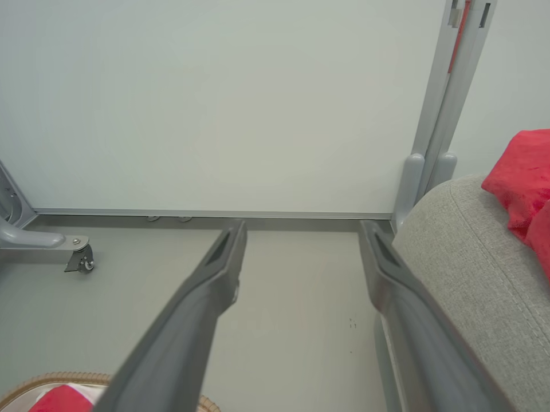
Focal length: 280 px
### For this image, determine the depth of the spot at (x=423, y=16). In cm, please. Digits only.
43.1

### How far is the spot at (x=338, y=266) from where the picture was taken? In cm, please. Digits only.
63.6

### The spot at (x=154, y=358) and the spot at (x=5, y=81): which is further from the camera?
spot at (x=5, y=81)

### please estimate depth for the spot at (x=421, y=267)
In cm, please. Digits only.
29.4

### What is the distance between the camera and the spot at (x=263, y=142)? In cm, please. Digits only.
58.8

